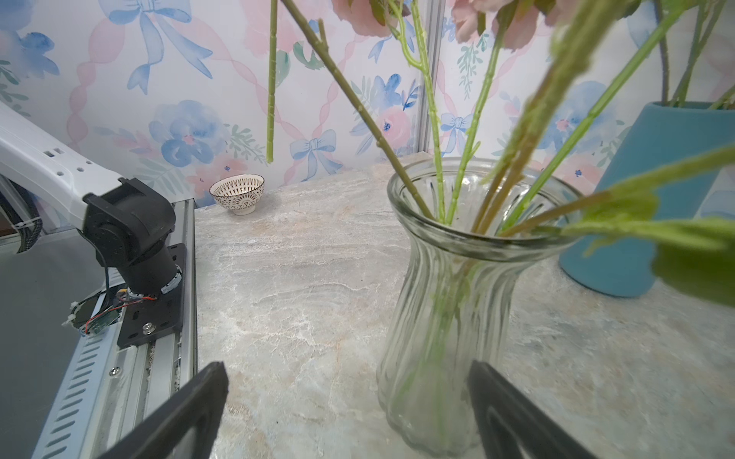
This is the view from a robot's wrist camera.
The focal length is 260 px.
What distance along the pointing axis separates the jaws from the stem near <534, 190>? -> About 3.0 in along the axis.
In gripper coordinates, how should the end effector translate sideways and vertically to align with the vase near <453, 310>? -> The gripper should go 2.6 in to the right and 0.9 in down.
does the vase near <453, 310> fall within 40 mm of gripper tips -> No.
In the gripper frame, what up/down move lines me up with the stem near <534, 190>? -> In the tool frame, the vertical correction needed to align with the stem near <534, 190> is 1.6 in up.
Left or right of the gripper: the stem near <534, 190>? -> I'm going with right.
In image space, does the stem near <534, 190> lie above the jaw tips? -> Yes.
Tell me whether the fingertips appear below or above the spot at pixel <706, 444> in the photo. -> The fingertips appear above the spot at pixel <706, 444> in the photo.
